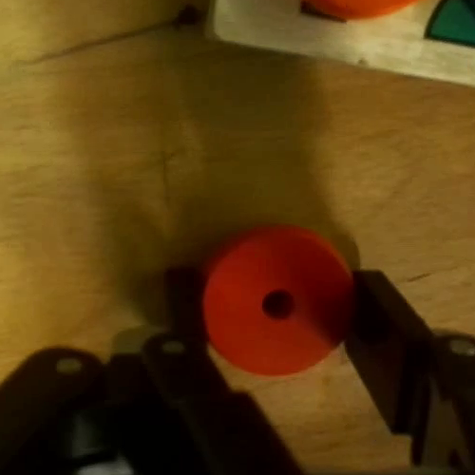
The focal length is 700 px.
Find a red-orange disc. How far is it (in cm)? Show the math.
Pixel: (276, 292)
Edges: (277, 226), (277, 374)
Apparent size = 374 - 226 = 148 px
True size ~ 3.5 cm
Depth = focal length * true size / apparent size = 700 * 3.5 / 148 = 16.6 cm
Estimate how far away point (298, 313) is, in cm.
15.9
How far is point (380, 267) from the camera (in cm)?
17.2
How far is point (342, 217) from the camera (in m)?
0.169
